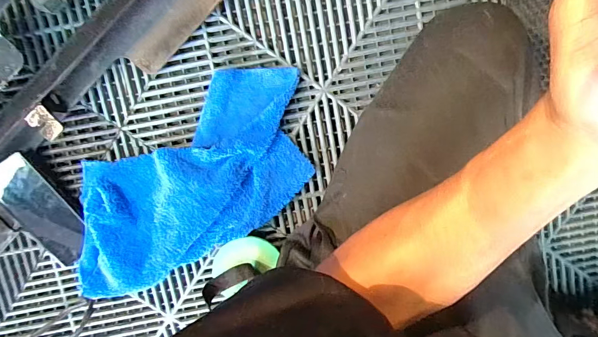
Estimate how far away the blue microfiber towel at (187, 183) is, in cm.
50.4
